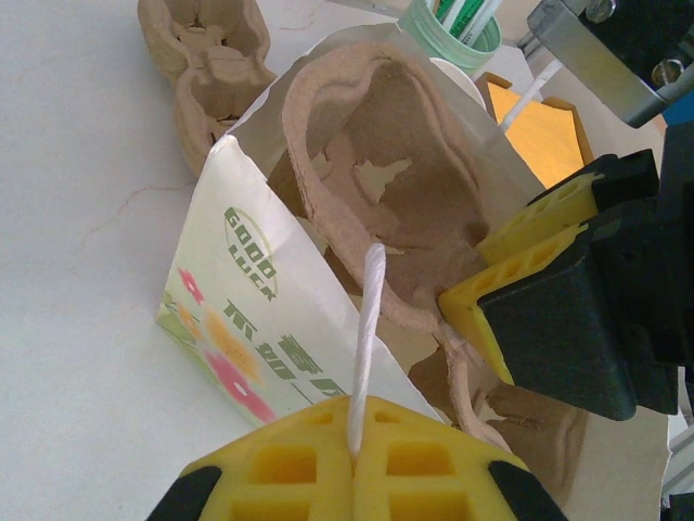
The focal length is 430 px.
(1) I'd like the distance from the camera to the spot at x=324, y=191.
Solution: 133 millimetres
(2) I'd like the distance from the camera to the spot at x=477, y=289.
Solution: 152 millimetres
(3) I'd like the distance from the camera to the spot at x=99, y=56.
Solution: 405 millimetres
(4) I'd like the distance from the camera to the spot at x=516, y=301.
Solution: 127 millimetres
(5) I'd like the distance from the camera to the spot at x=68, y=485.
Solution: 285 millimetres
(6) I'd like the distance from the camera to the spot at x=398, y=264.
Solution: 182 millimetres
